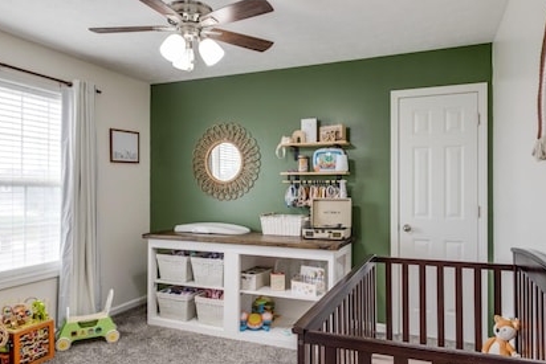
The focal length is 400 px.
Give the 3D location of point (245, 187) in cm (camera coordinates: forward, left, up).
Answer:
(398, 27, -5)

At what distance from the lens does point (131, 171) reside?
13.8ft

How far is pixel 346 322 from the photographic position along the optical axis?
1.69 metres

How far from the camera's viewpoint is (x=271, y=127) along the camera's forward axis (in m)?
3.87

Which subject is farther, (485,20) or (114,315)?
(114,315)

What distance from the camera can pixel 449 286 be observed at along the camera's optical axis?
3.19m

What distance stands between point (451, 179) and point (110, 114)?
3.16 metres

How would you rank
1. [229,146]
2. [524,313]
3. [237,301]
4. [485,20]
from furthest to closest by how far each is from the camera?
[229,146] → [237,301] → [485,20] → [524,313]

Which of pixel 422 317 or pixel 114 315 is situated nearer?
pixel 422 317

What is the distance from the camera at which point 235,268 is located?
3.34 metres

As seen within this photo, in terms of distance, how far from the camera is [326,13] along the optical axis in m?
2.64

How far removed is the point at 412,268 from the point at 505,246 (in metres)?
0.70

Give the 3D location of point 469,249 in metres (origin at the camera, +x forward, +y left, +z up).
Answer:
(3.19, -1.55, -0.53)

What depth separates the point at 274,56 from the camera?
3.49 meters

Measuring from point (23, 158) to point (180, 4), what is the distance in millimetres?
1942

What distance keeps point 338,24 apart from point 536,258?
1941 millimetres

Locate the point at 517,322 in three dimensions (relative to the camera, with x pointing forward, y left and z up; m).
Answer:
(1.84, -1.11, -0.64)

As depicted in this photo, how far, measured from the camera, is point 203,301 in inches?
136

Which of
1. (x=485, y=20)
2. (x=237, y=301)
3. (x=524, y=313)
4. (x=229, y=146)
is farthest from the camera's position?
(x=229, y=146)

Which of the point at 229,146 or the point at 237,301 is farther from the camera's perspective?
the point at 229,146

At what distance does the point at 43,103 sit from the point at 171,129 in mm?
1312

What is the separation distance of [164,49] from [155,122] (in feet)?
7.99

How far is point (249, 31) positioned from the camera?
115 inches
